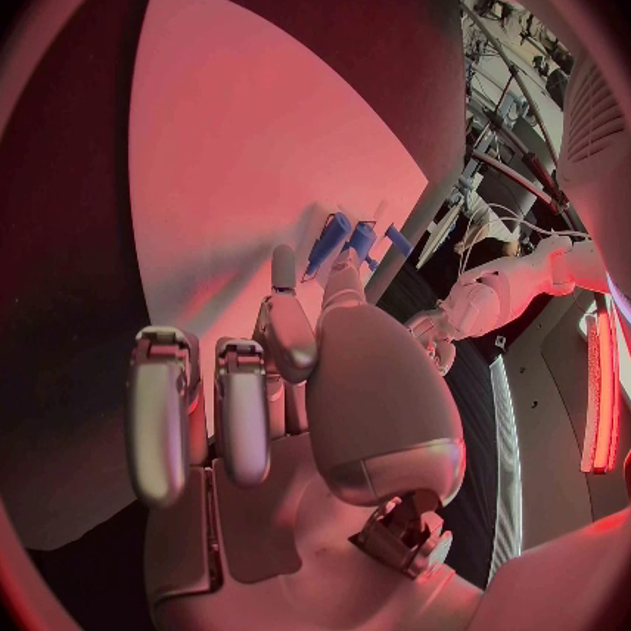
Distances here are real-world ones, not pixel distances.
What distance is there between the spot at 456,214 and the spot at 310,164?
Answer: Around 170.0 centimeters
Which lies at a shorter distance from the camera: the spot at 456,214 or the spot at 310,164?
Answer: The spot at 310,164
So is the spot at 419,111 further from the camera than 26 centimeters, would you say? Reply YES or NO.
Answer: NO
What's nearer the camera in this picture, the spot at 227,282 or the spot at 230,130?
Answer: The spot at 230,130
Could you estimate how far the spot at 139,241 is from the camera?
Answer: Around 6.2 centimeters
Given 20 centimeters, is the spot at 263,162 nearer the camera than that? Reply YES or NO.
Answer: YES
